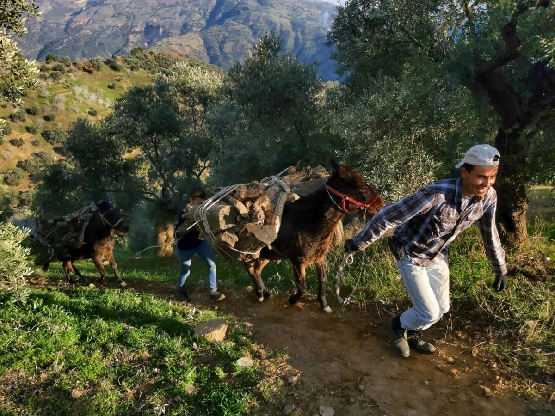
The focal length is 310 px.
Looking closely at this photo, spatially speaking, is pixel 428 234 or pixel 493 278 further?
pixel 493 278

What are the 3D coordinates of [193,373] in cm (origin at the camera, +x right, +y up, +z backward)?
(-108, -212, -403)

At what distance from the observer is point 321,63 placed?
15.2 metres

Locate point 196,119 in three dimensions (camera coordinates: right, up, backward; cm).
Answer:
(-512, 562, -1998)

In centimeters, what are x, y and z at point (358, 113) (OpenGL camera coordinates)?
(179, 208, -695)

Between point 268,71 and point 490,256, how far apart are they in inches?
435

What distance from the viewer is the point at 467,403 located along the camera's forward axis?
340cm

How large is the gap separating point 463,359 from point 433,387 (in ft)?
2.51

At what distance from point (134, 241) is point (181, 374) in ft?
72.0

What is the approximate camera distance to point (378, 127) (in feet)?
22.7

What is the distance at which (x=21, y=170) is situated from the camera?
3747cm

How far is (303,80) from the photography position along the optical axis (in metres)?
12.6

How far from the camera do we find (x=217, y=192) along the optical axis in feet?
20.4

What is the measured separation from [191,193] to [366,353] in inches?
166

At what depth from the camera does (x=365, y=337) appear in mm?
4848

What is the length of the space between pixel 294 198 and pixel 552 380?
165 inches

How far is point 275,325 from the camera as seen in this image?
18.1 ft

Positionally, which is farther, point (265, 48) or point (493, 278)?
point (265, 48)

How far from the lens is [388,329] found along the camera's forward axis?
16.4ft

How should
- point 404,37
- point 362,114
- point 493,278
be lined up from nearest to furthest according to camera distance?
point 493,278, point 362,114, point 404,37

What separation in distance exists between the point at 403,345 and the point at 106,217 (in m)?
8.02

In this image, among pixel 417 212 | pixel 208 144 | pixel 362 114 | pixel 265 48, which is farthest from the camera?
pixel 208 144

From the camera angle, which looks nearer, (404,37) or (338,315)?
(338,315)
